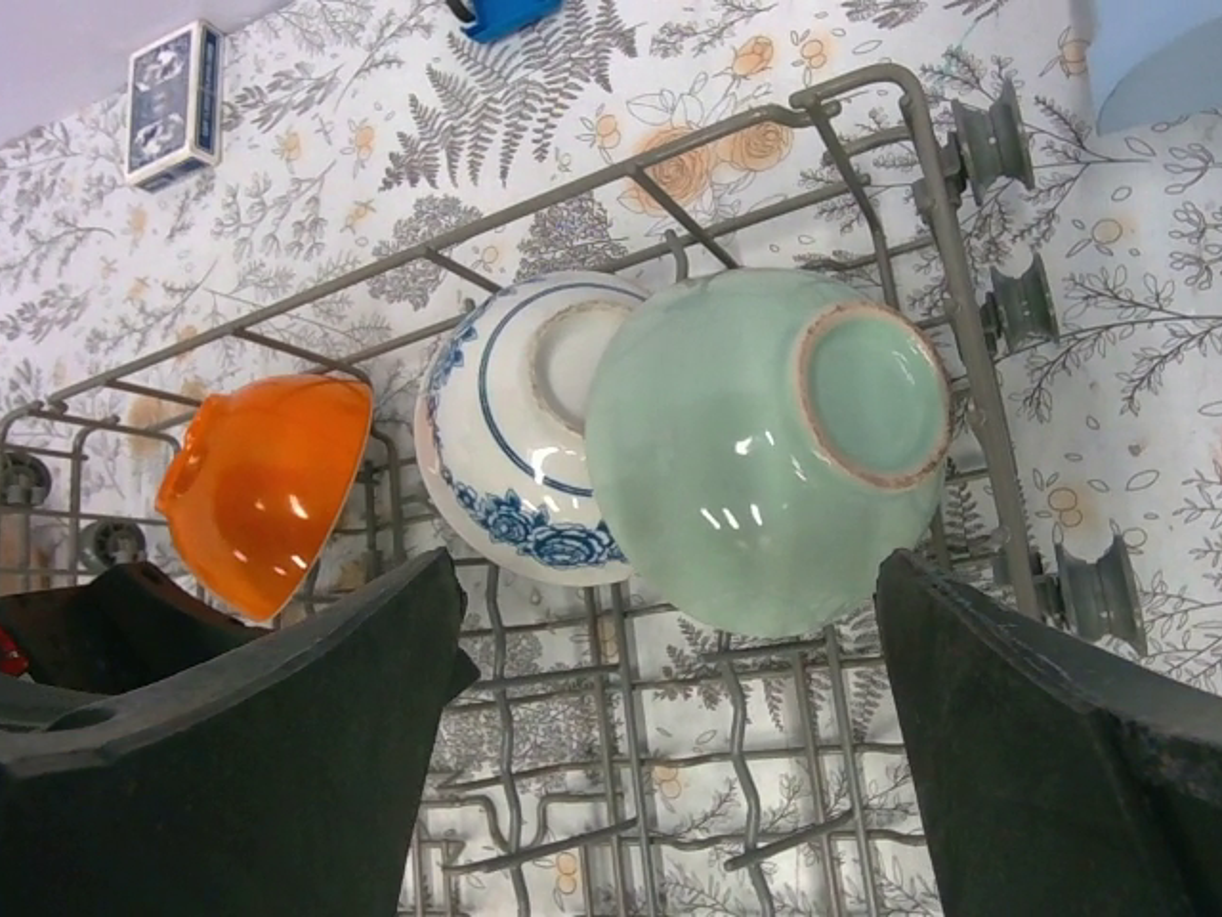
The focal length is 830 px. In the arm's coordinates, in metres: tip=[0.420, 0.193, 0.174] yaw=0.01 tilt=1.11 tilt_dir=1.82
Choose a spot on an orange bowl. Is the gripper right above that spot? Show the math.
Orange bowl: pixel (254, 488)
Where the gripper would land: (809, 585)
Error right in the image ≈ -0.229 m
Error up in the image ≈ 0.044 m
Image right, in the arm's axes = (cos(yaw), sin(yaw)) = (cos(0.01), sin(0.01)) = (1.000, 0.010)
Image up, in the arm's axes = (-sin(yaw), cos(yaw)) = (-0.010, 1.000)
Move = error right × image right + error up × image up = -0.229 × (1.000, 0.010) + 0.044 × (-0.010, 1.000) = (-0.229, 0.042) m
Target = tip + move = (0.420, 0.193) + (-0.229, 0.042) = (0.191, 0.235) m
Distance to move = √((-0.229)² + 0.042²) = 0.233 m
Lined up (within 0.02 m)? 0.233 ≥ 0.02, so no
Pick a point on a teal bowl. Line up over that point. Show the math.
Teal bowl: pixel (766, 421)
Where the gripper would land: (809, 585)
Error right in the image ≈ -0.002 m
Error up in the image ≈ 0.041 m
Image right, in the arm's axes = (cos(yaw), sin(yaw)) = (cos(0.01), sin(0.01)) = (1.000, 0.010)
Image up, in the arm's axes = (-sin(yaw), cos(yaw)) = (-0.010, 1.000)
Move = error right × image right + error up × image up = -0.002 × (1.000, 0.010) + 0.041 × (-0.010, 1.000) = (-0.002, 0.041) m
Target = tip + move = (0.420, 0.193) + (-0.002, 0.041) = (0.418, 0.234) m
Distance to move = √((-0.002)² + 0.041²) = 0.041 m
Lined up to begin with (within 0.02 m)? 0.041 ≥ 0.02, so no
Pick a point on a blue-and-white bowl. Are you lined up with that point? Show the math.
Blue-and-white bowl: pixel (503, 402)
Where the gripper would land: (809, 585)
Error right in the image ≈ -0.091 m
Error up in the image ≈ 0.059 m
Image right, in the arm's axes = (cos(yaw), sin(yaw)) = (cos(0.01), sin(0.01)) = (1.000, 0.010)
Image up, in the arm's axes = (-sin(yaw), cos(yaw)) = (-0.010, 1.000)
Move = error right × image right + error up × image up = -0.091 × (1.000, 0.010) + 0.059 × (-0.010, 1.000) = (-0.092, 0.058) m
Target = tip + move = (0.420, 0.193) + (-0.092, 0.058) = (0.328, 0.251) m
Distance to move = √((-0.092)² + 0.058²) = 0.109 m
Lined up (within 0.02 m)? 0.109 ≥ 0.02, so no
